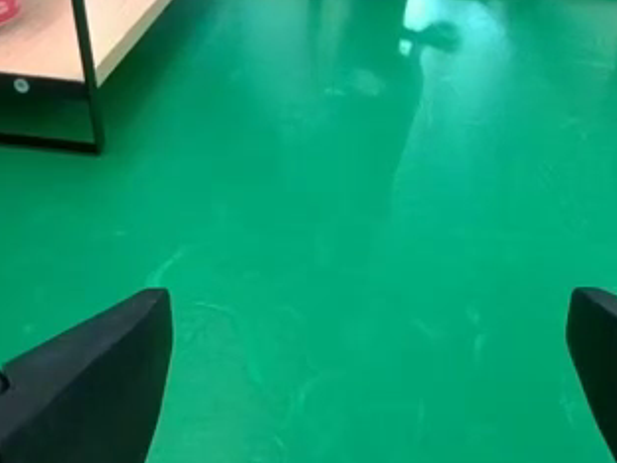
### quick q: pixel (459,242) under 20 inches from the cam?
Yep.

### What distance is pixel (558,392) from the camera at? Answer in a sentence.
It's about 10.1 inches away.

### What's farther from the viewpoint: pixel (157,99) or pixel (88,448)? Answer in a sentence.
The more distant is pixel (157,99).

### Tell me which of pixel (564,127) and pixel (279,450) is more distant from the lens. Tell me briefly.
Pixel (564,127), I'd say.

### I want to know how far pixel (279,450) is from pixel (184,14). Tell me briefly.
Straight line: 16.4 inches.

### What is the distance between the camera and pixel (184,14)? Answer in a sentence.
The camera is 21.2 inches from pixel (184,14).

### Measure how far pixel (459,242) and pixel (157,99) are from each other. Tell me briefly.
Close to 8.6 inches.

